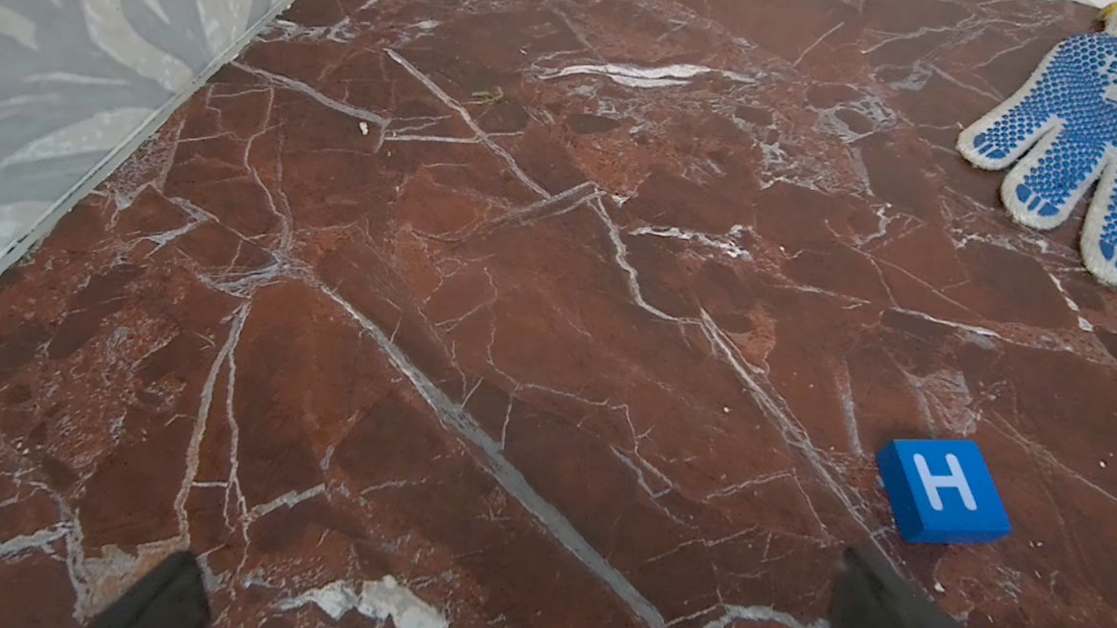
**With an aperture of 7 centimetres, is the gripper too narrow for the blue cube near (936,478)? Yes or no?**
No

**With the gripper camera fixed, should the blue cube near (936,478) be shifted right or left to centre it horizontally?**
left

